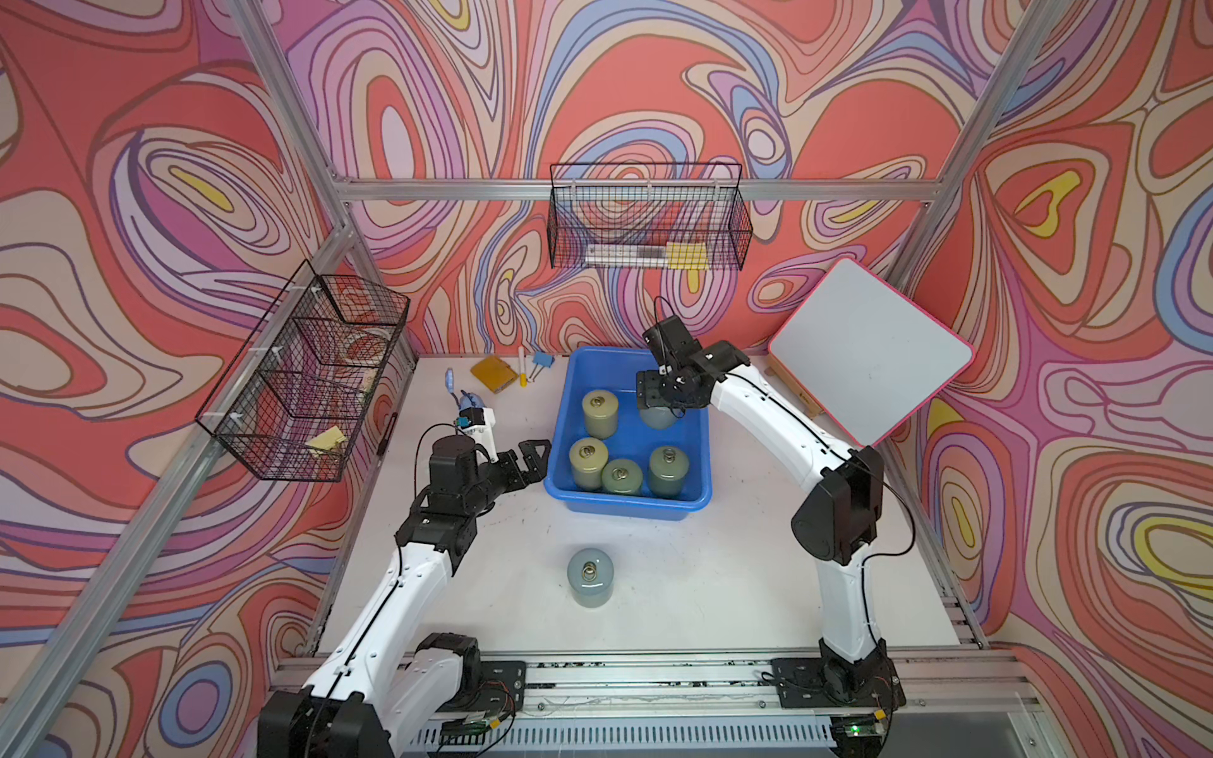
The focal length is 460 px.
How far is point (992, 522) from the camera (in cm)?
81.7
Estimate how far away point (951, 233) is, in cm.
91.5
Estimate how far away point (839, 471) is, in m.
0.53
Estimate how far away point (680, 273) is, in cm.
109.3
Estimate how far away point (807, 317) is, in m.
1.11
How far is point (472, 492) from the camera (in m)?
0.66
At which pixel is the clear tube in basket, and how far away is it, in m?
(643, 254), 0.828 m
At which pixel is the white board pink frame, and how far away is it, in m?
(874, 364), 0.975 m
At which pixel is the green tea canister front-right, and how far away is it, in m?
(669, 464), 0.914 m
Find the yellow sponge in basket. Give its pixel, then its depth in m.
(331, 436), 0.728 m
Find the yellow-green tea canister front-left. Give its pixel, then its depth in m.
(587, 455), 0.918 m
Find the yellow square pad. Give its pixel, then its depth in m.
(493, 372), 1.180 m
